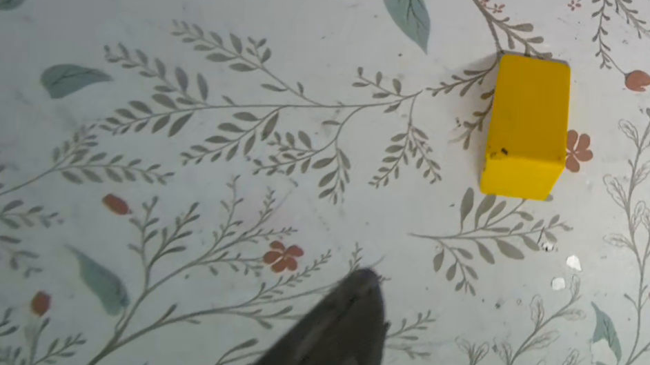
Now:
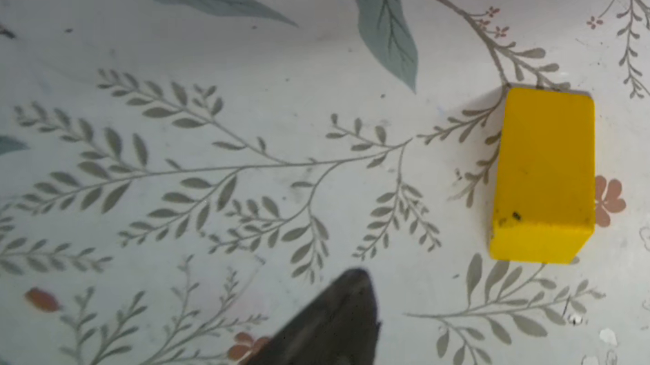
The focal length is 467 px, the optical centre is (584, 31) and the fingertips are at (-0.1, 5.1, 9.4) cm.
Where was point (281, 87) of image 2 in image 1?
[318, 42]
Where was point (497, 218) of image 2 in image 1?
[488, 158]
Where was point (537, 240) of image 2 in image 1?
[519, 172]
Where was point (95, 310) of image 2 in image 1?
[158, 215]
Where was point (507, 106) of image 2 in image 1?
[500, 69]
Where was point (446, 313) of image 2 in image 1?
[443, 235]
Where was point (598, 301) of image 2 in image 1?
[567, 233]
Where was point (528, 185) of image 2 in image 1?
[514, 129]
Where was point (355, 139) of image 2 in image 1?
[375, 89]
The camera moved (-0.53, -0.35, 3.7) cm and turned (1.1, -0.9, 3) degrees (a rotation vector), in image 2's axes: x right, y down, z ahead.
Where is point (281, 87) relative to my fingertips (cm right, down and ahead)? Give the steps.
Match in image 1: (318, 42)
Lens distortion: small
With the camera's turn undone = (318, 42) rotated by (-1.1, 0.9, -3) degrees = (329, 64)
Shift in x = 329 - 281 = 48 px
Pixels from centre = 329 - 584 = -255 px
Depth = (focal length · move right - pixels from centre · move ahead) / shift = (467 · (-0.53) - (-255) · 3.7) / 48 = (-247.51 - (-943.5)) / 48 = 695.99 / 48 = 14.5 cm
Right of the camera = (x - centre x) · depth / focal length = (281 - 584) · 14.5 / 467 = -9.4 cm
Down from the camera = (y - centre y) · depth / focal length = (87 - 31) · 14.5 / 467 = 1.7 cm
Offset = (right, down, depth) - fingertips = (-9.4, 1.7, 14.5) - (-0.1, 5.1, 9.4) = (-9.3, -3.4, 5.1) cm
Is that point where the fingertips would close? no
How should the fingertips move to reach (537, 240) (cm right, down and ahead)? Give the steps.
Match in image 1: (519, 172)
Lens distortion: small
With the camera's turn undone = (519, 172) rotated by (-1.1, 0.9, -3) degrees = (534, 185)
Shift in y = 185 - 240 = -55 px
Pixels from centre = 185 - 31 = 154 px
Depth = (focal length · move down - pixels from centre · move ahead) / shift = (467 · (-0.35) - 154 · 3.7) / (-55) = (-163.45 - 569.8) / (-55) = -733.25 / (-55) = 13.3 cm
Right of the camera ≈ -1.3 cm
Down from the camera ≈ 5.6 cm
Offset = (right, down, depth) - fingertips = (-1.3, 5.6, 13.3) - (-0.1, 5.1, 9.4) = (-1.2, 0.5, 3.9) cm
Is that point where the fingertips would close? no
